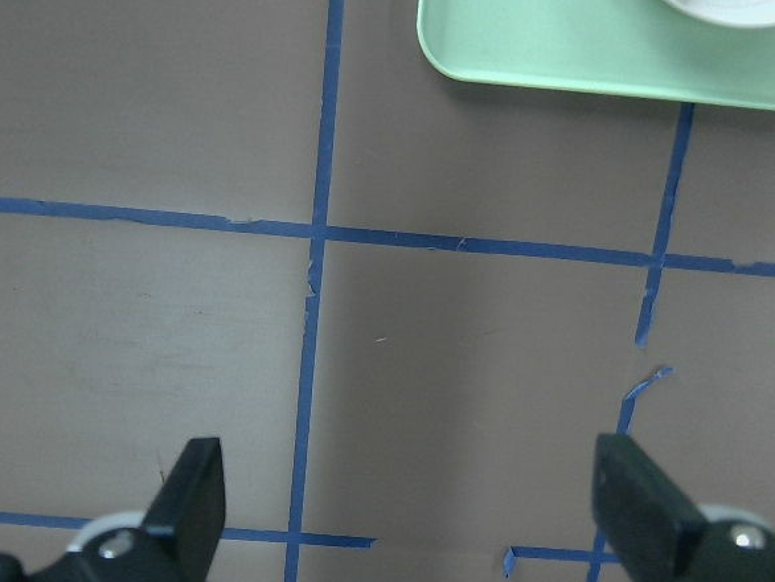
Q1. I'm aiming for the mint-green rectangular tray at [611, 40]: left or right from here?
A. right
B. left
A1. A. right

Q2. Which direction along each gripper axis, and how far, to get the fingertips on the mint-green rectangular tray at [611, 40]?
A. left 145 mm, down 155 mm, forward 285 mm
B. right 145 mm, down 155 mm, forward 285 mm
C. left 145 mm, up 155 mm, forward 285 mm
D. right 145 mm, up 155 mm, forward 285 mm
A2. D. right 145 mm, up 155 mm, forward 285 mm

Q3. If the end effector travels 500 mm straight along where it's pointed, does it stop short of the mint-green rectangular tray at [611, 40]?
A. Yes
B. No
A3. B. No

